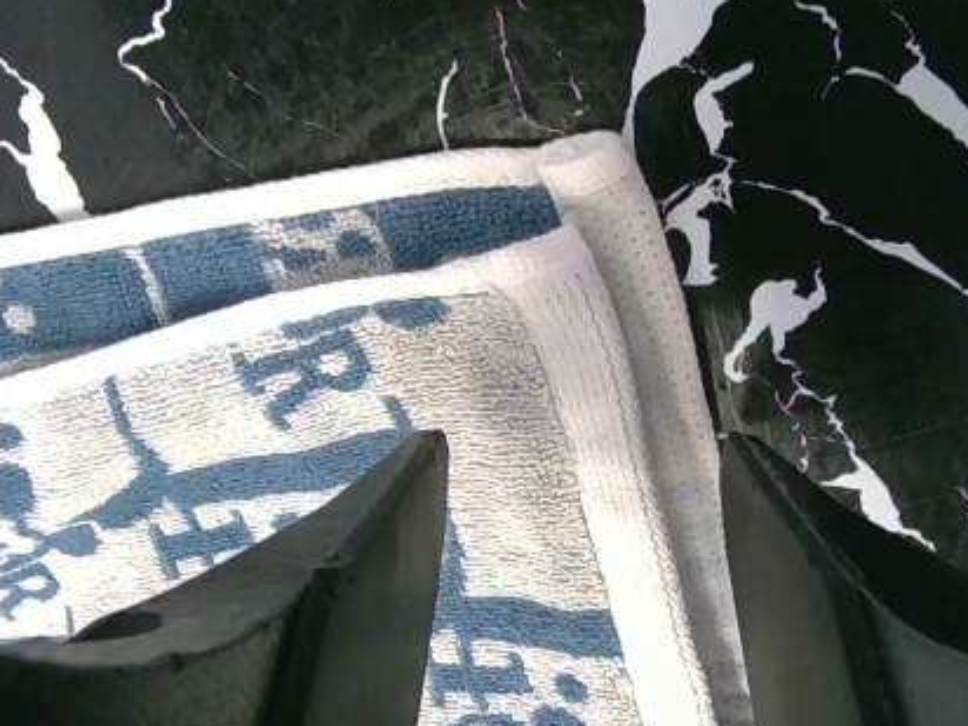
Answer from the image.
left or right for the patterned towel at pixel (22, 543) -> Left
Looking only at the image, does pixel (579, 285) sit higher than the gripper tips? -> Yes
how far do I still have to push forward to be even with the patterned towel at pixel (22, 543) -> ~0.7 in
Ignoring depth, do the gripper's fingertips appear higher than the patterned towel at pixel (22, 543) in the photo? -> Yes
